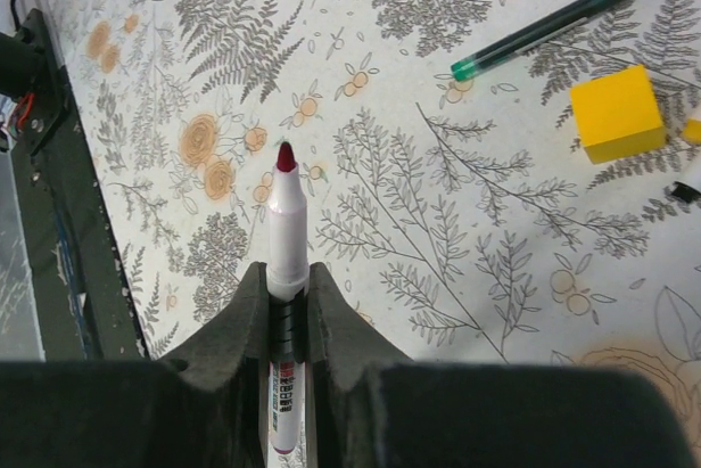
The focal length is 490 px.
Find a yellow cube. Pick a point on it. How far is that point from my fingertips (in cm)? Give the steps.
Where the fingertips would meet: pixel (288, 273), depth ≈ 14.9 cm
Yellow cube: pixel (613, 101), depth ≈ 17.9 cm
Forward = object depth - fingertip depth = 17.9 - 14.9 = 3.0 cm
Right of the fingertips ≈ 11.9 cm
Down from the fingertips ≈ -5.9 cm
Straight-line distance = √(forward² + right² + down²) = √(3.0² + 11.9² + (-5.9)²) = 13.6 cm
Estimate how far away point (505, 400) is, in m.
0.03
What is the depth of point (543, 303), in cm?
20.3
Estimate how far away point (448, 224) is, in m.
0.23
